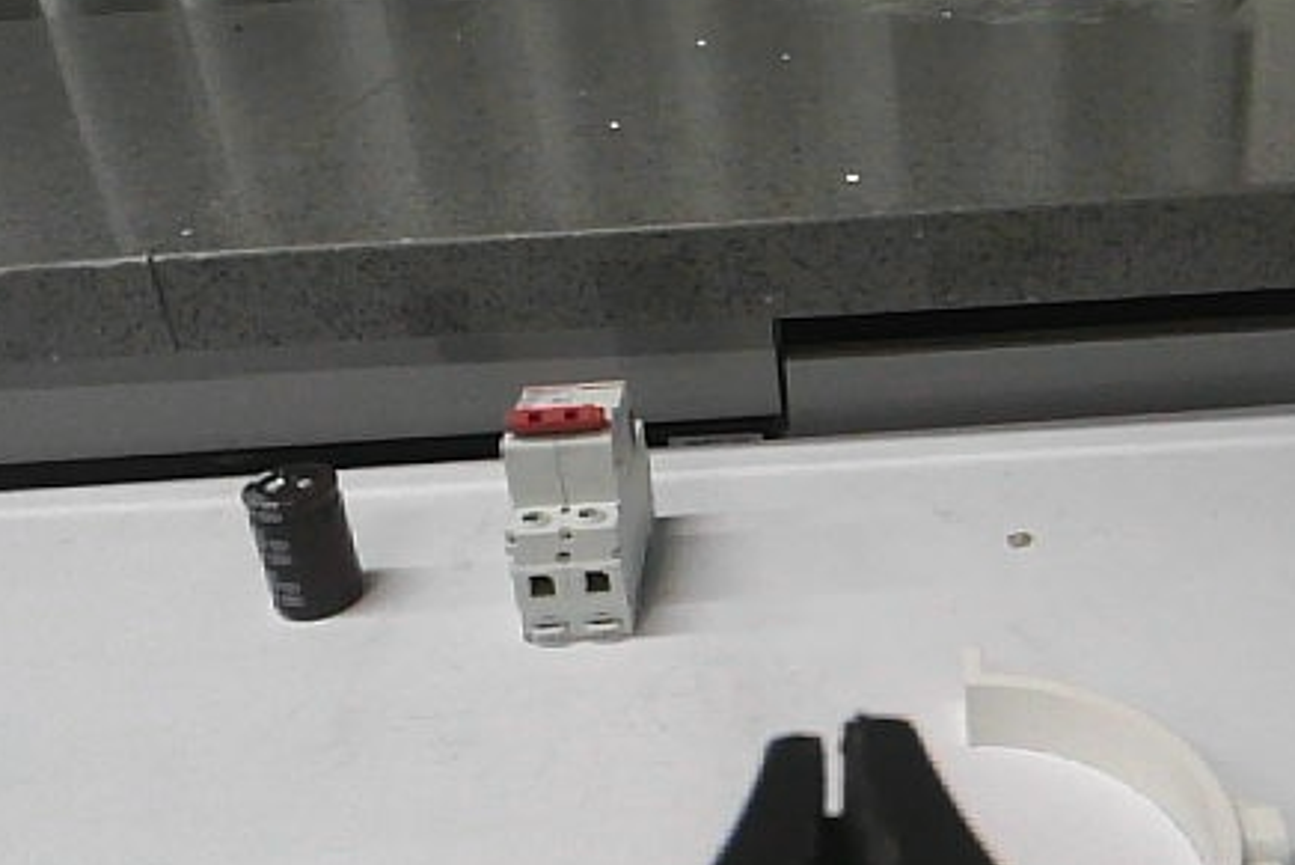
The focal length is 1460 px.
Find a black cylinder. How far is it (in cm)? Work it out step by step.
Pixel: (298, 521)
Edges: (283, 466), (325, 615)
Apparent size = sqrt((325 - 283)^2 + (615 - 466)^2) = 155 px
True size: about 5.2 cm
Distance = focal length * true size / apparent size = 1460 * 5.2 / 155 = 49.0 cm
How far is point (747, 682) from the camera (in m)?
0.446
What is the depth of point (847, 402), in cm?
59.2
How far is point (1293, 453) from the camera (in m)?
0.550
